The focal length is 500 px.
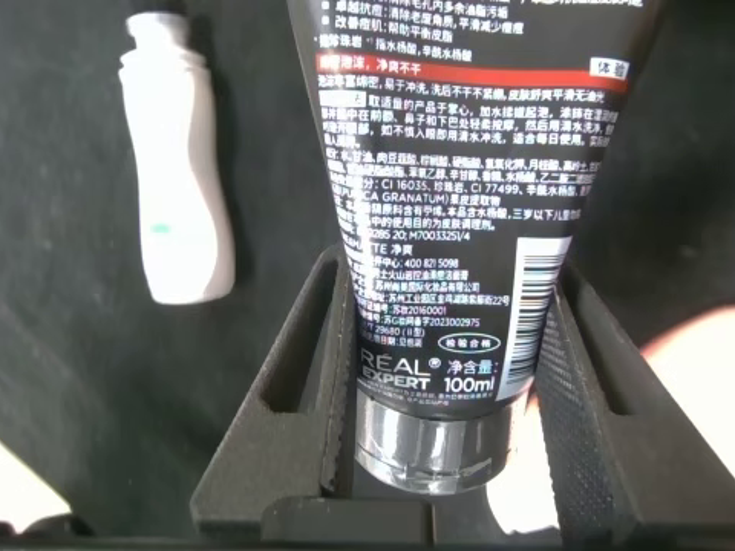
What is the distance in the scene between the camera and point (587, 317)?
3.87 inches

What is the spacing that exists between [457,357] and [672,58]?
128 millimetres

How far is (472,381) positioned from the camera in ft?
0.34

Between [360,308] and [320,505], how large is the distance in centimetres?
4.5

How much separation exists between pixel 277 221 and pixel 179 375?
0.448 feet

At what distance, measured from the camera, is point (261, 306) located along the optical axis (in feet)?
0.91

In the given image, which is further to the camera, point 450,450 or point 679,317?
point 679,317

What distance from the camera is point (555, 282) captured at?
0.319 ft

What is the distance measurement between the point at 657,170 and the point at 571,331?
9.9 cm

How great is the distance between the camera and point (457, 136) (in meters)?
0.09

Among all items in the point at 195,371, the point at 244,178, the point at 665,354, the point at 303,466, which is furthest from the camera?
the point at 195,371

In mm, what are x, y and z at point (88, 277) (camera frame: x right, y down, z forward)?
(-200, 2, 371)

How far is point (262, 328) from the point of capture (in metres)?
0.28

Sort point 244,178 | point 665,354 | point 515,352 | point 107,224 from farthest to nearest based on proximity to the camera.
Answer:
1. point 107,224
2. point 244,178
3. point 665,354
4. point 515,352

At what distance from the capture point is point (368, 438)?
0.12m

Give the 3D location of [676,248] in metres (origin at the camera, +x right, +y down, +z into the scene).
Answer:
(0.104, -0.009, 0.159)

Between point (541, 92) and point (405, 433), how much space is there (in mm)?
76

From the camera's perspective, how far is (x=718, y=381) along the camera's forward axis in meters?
0.14

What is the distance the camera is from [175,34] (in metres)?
0.24

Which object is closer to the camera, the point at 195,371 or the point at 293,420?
the point at 293,420

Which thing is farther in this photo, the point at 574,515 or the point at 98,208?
the point at 98,208

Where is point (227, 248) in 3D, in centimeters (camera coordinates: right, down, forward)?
(-6.9, -1.3, 25.2)
